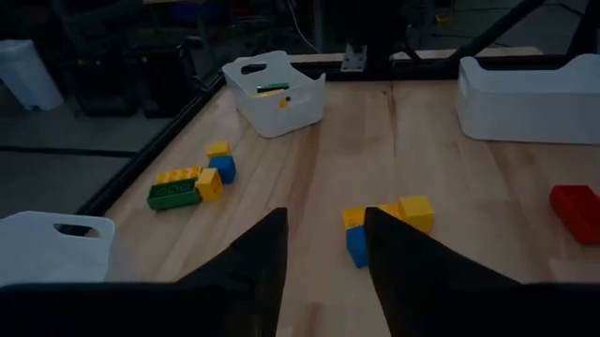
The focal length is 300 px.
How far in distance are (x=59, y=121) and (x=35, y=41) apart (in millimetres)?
817

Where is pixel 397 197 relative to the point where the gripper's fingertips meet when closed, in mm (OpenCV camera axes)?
(110, 13, 271)

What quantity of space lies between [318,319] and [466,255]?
164mm

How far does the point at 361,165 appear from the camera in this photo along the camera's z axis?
0.437 meters

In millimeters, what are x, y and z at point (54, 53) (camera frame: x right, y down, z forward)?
(-2151, -1028, 2615)

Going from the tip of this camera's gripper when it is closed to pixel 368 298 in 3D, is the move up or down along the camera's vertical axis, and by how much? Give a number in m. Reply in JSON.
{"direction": "down", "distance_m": 0.099}

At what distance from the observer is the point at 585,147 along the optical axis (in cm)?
41.7

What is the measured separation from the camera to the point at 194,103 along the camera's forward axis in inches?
24.81

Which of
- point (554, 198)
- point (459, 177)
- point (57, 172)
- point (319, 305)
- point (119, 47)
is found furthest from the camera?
point (119, 47)

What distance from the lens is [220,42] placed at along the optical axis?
358.6 centimetres

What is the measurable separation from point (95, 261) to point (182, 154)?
0.222 meters

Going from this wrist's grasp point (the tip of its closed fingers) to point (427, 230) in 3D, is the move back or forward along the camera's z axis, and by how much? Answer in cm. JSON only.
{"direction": "forward", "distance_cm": 22.0}

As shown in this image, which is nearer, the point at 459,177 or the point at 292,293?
the point at 292,293

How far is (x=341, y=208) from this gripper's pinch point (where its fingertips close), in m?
0.271

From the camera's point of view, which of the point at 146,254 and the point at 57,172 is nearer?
the point at 146,254

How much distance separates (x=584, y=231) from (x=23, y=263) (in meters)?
0.573

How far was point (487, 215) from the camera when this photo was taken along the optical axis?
34.3 centimetres

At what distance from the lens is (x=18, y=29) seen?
2.772m

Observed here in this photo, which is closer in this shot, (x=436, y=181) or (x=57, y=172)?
(x=436, y=181)

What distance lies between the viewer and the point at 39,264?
329mm

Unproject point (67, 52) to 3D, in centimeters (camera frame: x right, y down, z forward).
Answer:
(-193.7, -98.5, 248.7)

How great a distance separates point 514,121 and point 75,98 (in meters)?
3.275

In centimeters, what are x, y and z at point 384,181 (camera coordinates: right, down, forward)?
(11.1, 1.3, 40.7)

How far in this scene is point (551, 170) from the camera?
38.7 centimetres

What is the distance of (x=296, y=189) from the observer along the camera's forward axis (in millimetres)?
412

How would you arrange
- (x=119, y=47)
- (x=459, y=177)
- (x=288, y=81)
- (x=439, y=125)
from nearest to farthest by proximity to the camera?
(x=459, y=177) < (x=439, y=125) < (x=288, y=81) < (x=119, y=47)

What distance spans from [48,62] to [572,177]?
3.569 metres
